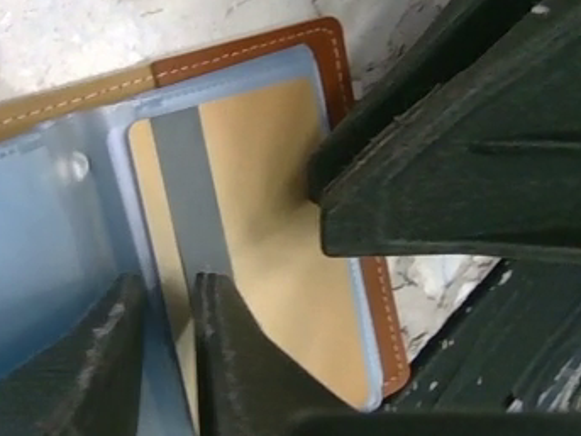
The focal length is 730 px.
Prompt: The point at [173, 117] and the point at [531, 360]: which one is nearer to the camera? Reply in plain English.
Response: Going with the point at [173, 117].

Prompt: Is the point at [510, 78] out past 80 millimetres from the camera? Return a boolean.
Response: true

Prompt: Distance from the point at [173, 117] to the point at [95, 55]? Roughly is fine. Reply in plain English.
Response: About 21 millimetres, straight-line.

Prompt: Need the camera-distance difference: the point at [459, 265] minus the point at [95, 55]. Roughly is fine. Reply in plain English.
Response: 93 millimetres more distance.

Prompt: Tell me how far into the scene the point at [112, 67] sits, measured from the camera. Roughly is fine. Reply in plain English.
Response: The point at [112, 67] sits about 149 millimetres away.

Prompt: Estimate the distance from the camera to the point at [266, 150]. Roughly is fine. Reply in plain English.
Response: It's 171 millimetres away.

